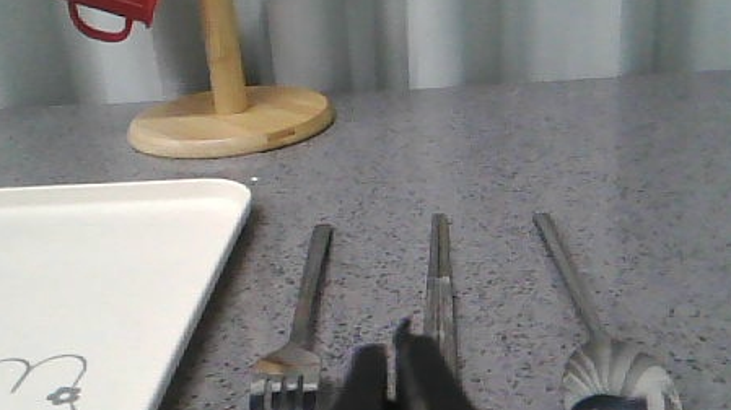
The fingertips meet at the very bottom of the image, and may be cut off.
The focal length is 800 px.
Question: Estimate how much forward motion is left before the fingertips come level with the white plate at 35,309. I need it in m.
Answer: 0.215m

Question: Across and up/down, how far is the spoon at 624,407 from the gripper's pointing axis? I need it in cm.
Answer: 7.3cm right, then 8.7cm down

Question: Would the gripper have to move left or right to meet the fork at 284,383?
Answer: left

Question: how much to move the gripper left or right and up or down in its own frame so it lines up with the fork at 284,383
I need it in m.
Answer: 0.037m left, then 0.086m down

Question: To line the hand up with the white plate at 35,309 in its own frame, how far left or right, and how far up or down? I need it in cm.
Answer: 15.8cm left, then 10.8cm down

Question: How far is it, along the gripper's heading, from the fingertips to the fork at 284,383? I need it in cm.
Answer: 12.9cm

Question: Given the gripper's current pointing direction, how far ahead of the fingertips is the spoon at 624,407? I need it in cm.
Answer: 11.8cm

